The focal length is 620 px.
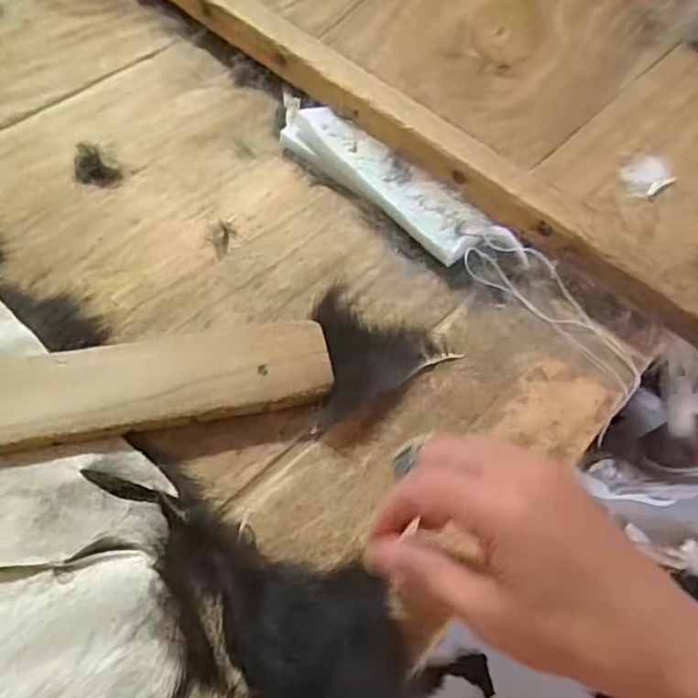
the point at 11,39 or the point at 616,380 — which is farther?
the point at 11,39

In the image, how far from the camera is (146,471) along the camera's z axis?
29.9cm

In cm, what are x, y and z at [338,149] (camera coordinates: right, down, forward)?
(-0.7, -12.9, 40.2)

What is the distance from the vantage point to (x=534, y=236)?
0.38 meters

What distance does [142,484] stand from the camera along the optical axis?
296 millimetres

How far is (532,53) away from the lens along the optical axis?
1.487ft

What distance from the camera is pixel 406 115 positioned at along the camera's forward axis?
40.0 centimetres

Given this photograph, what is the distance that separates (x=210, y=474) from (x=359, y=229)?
0.18 metres

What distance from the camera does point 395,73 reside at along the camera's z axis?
1.403 feet

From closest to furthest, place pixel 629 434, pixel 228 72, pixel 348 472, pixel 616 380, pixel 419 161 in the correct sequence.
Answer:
1. pixel 348 472
2. pixel 616 380
3. pixel 419 161
4. pixel 228 72
5. pixel 629 434

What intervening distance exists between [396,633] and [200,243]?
9.68 inches

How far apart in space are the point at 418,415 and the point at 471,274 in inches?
3.92

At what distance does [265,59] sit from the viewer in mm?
447

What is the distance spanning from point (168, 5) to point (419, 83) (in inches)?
8.47

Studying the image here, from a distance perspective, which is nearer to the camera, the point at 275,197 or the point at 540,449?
the point at 540,449

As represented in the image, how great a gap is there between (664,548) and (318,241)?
114.6 cm

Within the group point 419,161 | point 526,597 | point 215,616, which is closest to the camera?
point 526,597

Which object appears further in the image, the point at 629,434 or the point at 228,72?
the point at 629,434

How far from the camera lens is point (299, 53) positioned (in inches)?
16.75

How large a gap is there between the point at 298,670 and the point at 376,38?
407 millimetres

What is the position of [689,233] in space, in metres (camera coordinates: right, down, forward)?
(0.201, -0.069, 0.367)

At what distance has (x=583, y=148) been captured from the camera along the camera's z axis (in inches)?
15.72

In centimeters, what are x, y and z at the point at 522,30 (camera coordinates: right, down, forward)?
(13.1, -24.0, 46.9)
